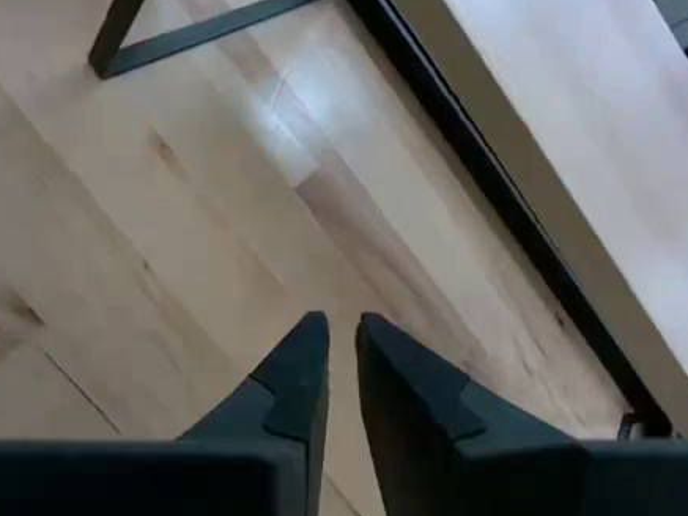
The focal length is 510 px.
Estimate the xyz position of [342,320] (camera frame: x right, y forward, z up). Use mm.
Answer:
(-1, 272, -33)

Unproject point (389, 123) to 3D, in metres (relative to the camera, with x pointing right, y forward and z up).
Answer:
(0.030, 0.349, 0.091)

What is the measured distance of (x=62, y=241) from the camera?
0.193 meters

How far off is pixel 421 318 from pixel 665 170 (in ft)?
0.497

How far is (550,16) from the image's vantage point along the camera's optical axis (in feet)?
0.572

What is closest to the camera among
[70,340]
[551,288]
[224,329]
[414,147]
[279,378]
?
[279,378]

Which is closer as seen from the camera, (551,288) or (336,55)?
(336,55)

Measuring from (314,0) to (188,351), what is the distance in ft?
0.819

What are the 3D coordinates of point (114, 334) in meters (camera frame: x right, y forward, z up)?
(-0.091, 0.196, -0.030)

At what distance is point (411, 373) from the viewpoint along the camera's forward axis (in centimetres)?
7.7

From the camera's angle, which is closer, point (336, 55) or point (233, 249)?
point (233, 249)

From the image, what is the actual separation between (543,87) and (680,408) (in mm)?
102

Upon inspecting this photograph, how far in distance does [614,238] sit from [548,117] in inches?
1.54

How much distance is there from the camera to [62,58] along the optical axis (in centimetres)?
21.5

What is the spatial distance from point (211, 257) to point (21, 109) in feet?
0.326

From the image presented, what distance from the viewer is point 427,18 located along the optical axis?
136mm

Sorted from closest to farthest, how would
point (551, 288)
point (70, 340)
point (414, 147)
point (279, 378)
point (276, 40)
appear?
point (279, 378) → point (70, 340) → point (276, 40) → point (414, 147) → point (551, 288)

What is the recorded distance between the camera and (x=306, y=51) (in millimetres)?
318

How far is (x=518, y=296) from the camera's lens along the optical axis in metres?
0.384

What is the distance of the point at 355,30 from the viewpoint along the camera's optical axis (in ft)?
1.170

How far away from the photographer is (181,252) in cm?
22.5

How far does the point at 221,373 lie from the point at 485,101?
15.2cm
